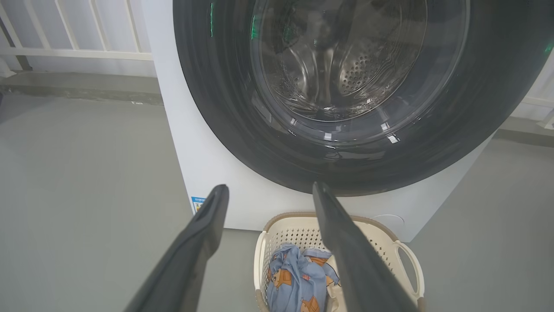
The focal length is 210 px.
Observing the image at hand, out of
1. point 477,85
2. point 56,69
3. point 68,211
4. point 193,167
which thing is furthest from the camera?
point 56,69

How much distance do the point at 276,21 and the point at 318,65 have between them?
9.5cm

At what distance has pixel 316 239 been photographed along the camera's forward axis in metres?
0.510

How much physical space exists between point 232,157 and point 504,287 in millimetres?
721

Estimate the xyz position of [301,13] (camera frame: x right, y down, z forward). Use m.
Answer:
(0.037, -0.197, 0.304)

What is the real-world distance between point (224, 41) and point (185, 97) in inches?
4.62

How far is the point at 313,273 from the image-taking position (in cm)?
42.0

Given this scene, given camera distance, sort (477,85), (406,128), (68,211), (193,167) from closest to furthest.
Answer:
1. (477,85)
2. (406,128)
3. (193,167)
4. (68,211)

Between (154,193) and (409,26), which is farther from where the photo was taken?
(154,193)

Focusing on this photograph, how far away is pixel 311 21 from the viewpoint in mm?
312

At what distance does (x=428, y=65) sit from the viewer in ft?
1.028

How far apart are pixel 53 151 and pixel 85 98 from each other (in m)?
0.482

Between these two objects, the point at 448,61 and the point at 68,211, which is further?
the point at 68,211

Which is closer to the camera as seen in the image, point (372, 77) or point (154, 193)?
point (372, 77)

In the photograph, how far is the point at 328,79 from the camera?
0.364m

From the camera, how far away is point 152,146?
832 millimetres

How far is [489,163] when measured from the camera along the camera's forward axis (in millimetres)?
913

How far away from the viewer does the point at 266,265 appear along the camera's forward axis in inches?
16.60

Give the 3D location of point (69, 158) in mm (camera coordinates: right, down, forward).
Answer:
(-732, 29, 736)

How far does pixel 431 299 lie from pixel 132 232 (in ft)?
2.389

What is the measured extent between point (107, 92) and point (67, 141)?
37.8cm

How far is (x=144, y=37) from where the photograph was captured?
39.55 inches

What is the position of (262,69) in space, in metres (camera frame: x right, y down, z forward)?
(-0.019, -0.125, 0.329)
